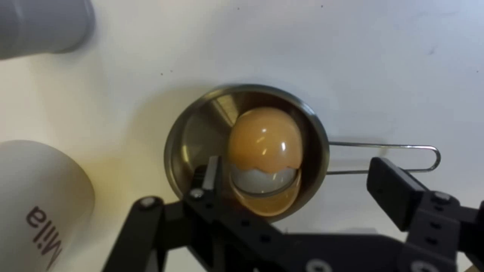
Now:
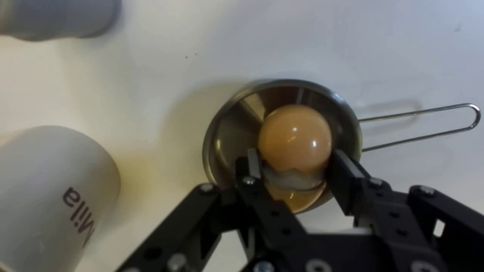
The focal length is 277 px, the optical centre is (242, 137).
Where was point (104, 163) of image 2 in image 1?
[75, 179]
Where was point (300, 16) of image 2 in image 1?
[275, 36]
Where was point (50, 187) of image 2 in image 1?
[12, 207]
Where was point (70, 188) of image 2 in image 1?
[35, 207]
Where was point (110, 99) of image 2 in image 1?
[82, 114]
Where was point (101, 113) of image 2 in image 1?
[73, 129]
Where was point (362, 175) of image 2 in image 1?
on the gripper
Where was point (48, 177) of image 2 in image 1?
[12, 196]
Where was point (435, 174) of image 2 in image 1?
hidden
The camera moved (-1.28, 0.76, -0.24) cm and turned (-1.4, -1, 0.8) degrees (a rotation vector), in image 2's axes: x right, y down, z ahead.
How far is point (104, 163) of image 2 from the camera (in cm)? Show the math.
Match in image 1: (75, 179)
Lens distortion: small
Without the rotation = (75, 179) rotated by (1.4, 1, -0.8) degrees = (83, 174)
Parallax in x = 83 - 104 = -21 px
Pixels from centre = 83 - 242 = -159 px
Depth = (focal length * move right - pixels from centre * move ahead) / parallax = (277 * (-1.28) - (-159) * (-0.24)) / (-21) = (-354.56 - 38.16) / (-21) = -392.72 / (-21) = 18.7 cm
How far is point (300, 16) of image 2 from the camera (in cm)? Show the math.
Match in image 1: (275, 36)
Lens distortion: small
Without the rotation = (275, 36) rotated by (1.4, 1, -0.8) degrees = (279, 28)
Parallax in x = 279 - 300 = -21 px
Pixels from centre = 279 - 242 = 37 px
Depth = (focal length * move right - pixels from centre * move ahead) / parallax = (277 * (-1.28) - 37 * (-0.24)) / (-21) = (-354.56 - (-8.88)) / (-21) = -345.68 / (-21) = 16.5 cm
